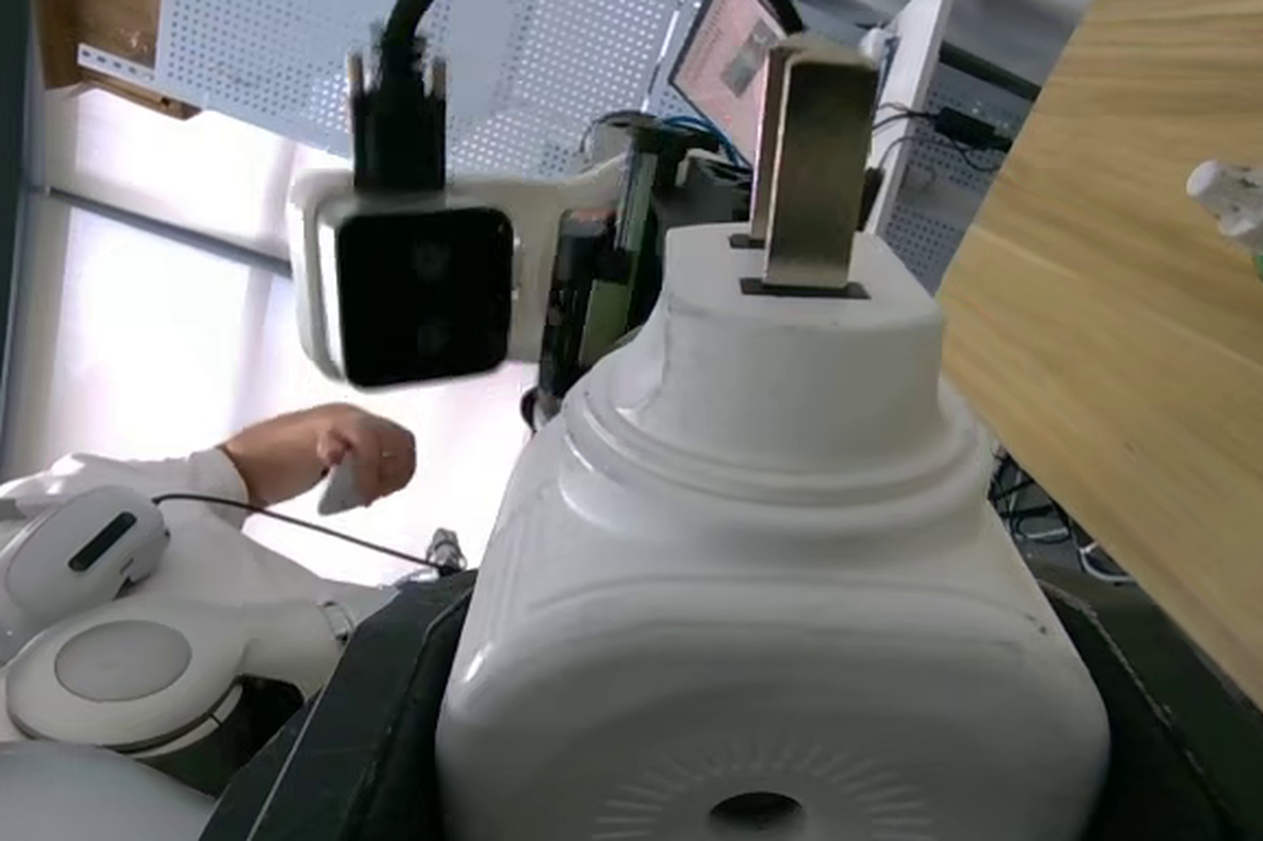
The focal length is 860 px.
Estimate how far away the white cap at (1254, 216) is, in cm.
29.3
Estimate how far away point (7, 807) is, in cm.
22.7
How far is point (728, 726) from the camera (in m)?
0.066
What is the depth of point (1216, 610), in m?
0.333
